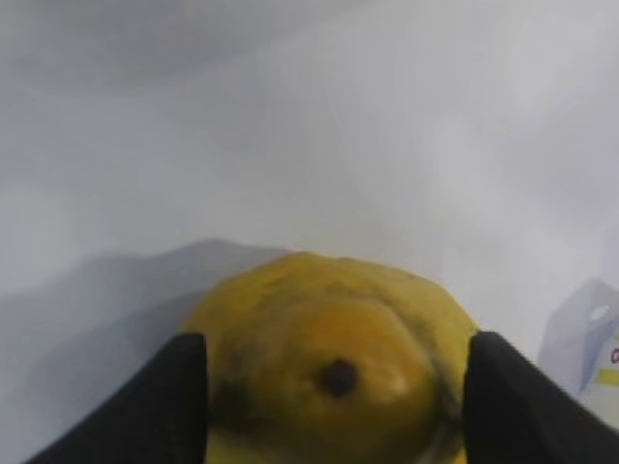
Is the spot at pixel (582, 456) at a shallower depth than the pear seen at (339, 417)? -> yes
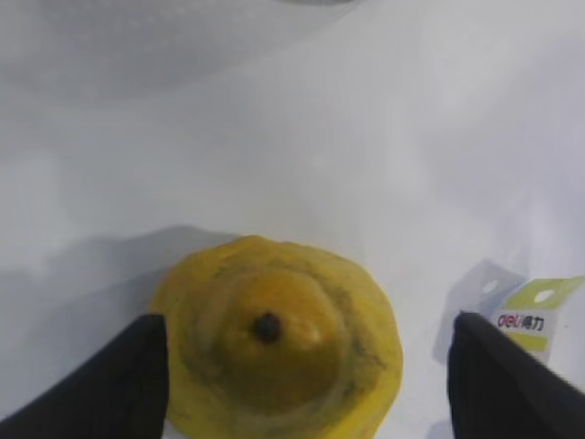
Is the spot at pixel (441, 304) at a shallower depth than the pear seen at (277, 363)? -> no
